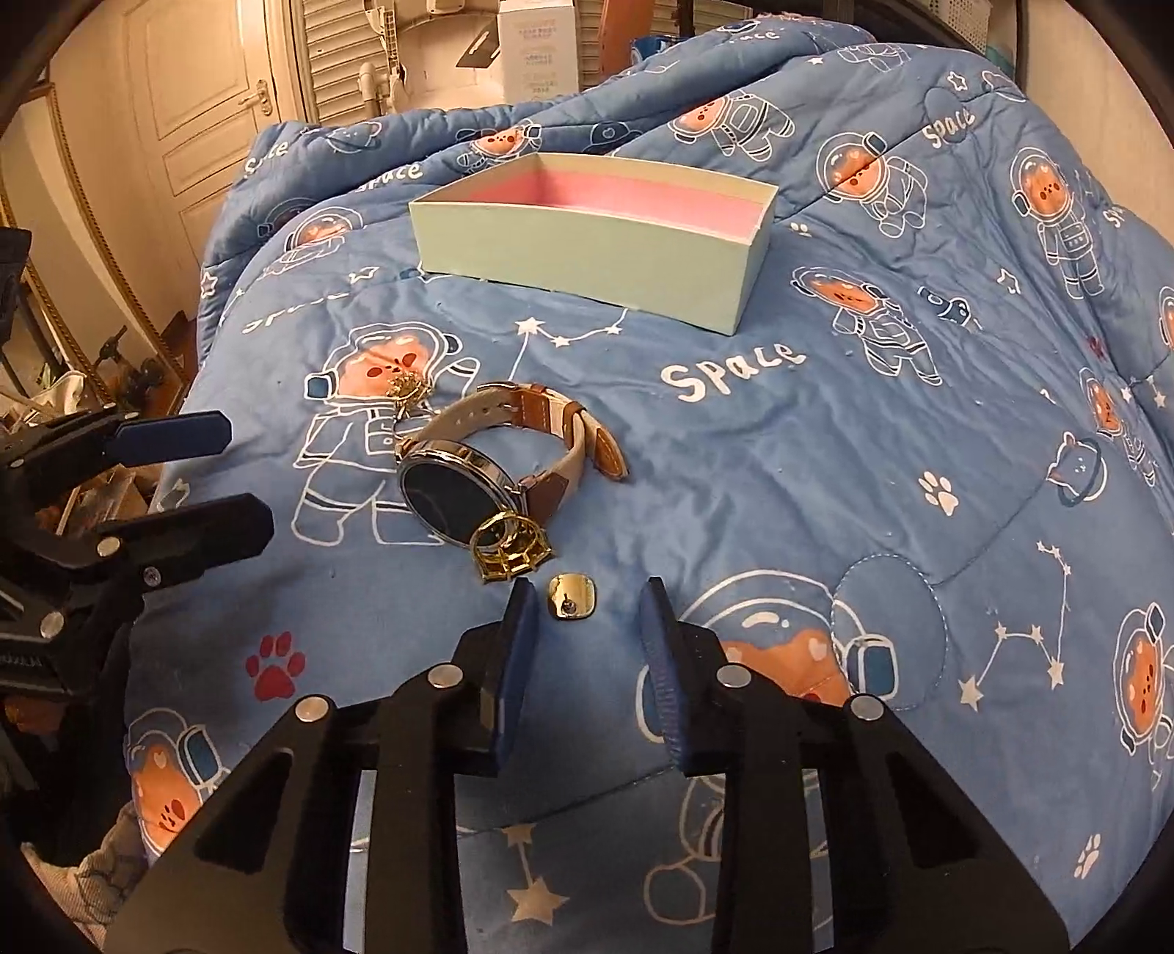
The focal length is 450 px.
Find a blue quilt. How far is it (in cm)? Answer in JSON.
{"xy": [907, 488], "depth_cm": 14.4}
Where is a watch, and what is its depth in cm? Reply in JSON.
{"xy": [454, 488], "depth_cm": 12.2}
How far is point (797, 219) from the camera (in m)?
0.304
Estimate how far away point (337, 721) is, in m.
0.063
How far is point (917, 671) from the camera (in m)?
0.103
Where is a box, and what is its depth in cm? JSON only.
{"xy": [670, 240], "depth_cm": 18.0}
